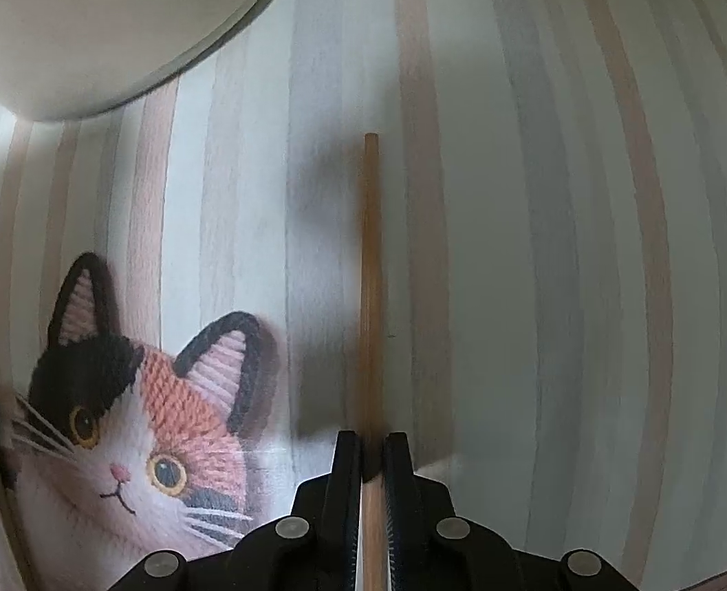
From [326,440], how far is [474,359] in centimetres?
5.4

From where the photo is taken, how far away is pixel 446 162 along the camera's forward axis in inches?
5.41

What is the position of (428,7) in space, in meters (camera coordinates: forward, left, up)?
(0.143, -0.025, 0.118)

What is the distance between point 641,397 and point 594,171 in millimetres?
84

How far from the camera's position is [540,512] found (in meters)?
0.126

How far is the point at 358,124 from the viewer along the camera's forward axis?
140 mm

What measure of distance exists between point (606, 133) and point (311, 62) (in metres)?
0.114

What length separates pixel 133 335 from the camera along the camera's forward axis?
13.7cm

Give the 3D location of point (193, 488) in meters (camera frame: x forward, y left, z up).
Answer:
(0.132, 0.061, -0.067)

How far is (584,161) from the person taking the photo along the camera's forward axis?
5.33 inches

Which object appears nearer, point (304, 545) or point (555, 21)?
point (304, 545)

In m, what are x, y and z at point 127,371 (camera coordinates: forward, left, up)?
(0.136, 0.086, -0.026)

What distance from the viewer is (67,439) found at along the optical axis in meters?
0.135

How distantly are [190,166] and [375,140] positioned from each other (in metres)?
0.067

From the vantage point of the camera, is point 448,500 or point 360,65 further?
point 360,65

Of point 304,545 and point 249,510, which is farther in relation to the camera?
point 249,510

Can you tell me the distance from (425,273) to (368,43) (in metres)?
0.092

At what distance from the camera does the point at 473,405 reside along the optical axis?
13.0 centimetres

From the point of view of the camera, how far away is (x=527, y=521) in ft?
0.412

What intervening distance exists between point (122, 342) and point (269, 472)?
71mm

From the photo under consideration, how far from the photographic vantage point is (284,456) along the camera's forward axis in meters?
0.131
